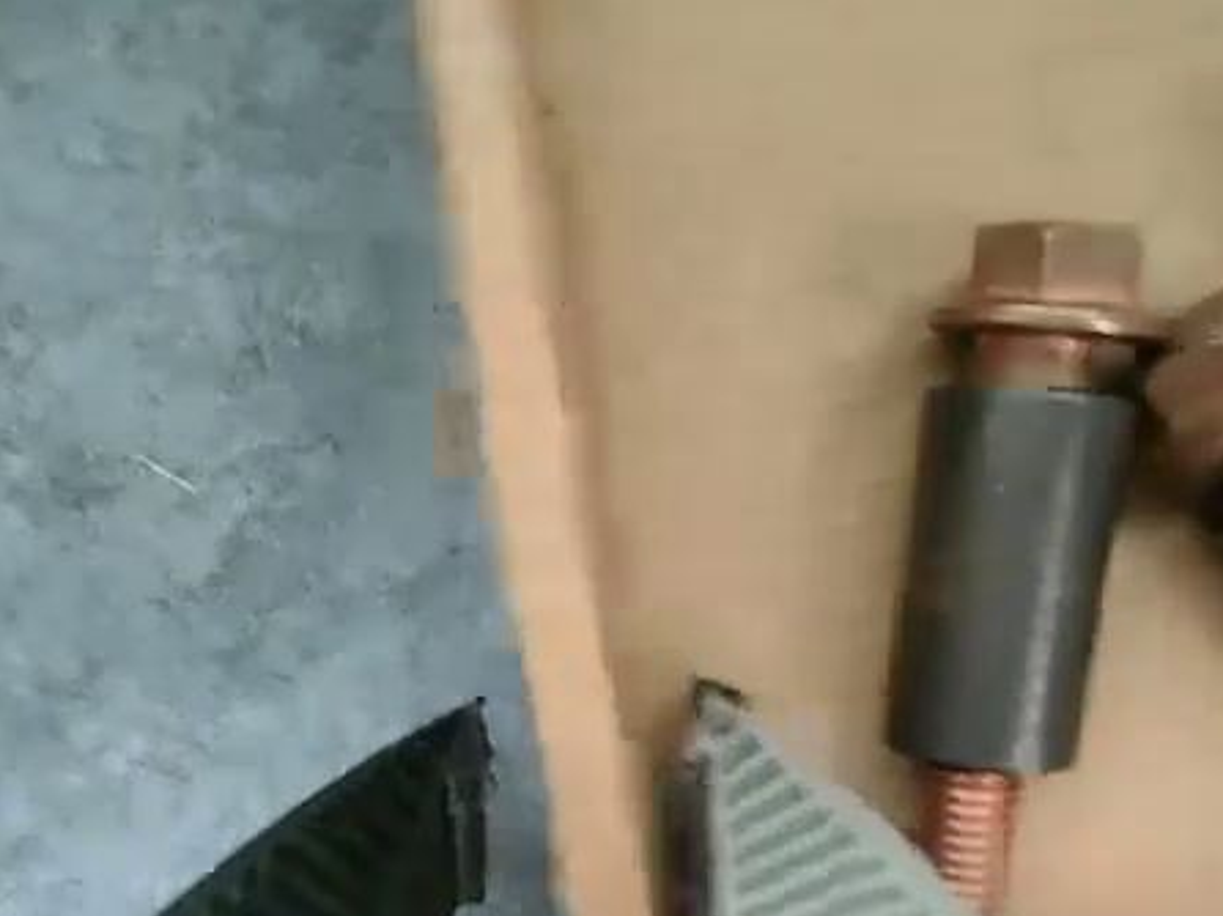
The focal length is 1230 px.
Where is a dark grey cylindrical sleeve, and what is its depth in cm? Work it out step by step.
Pixel: (1024, 470)
Opposite edges: (984, 768), (1033, 390)
Size in pixels = sqrt((1033 - 984)^2 + (768 - 390)^2) = 381 px
True size: about 3.6 cm
Distance from the camera = focal length * true size / size in pixels = 1230 * 3.6 / 381 = 11.6 cm
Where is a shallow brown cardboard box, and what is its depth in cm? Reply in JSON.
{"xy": [730, 127], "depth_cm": 12.3}
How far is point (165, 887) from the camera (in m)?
0.138
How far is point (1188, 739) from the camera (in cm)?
12.6
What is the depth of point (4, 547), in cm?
13.5
